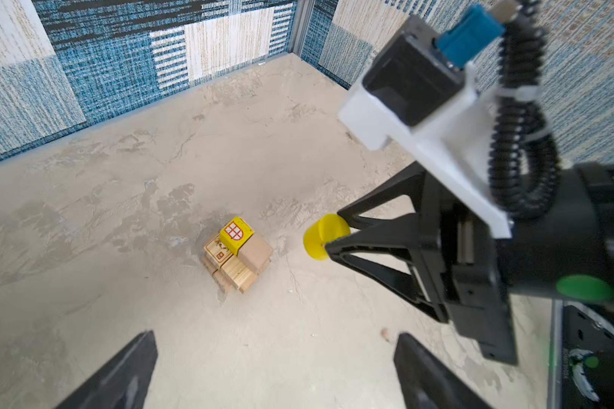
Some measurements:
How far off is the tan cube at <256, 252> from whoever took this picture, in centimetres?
Its depth is about 28.9 cm.

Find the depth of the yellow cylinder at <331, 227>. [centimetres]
Maybe 20.6 cm.

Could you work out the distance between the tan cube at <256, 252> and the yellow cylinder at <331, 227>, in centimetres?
Looks like 11.6 cm.

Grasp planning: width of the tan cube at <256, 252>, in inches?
1.3 in or so.

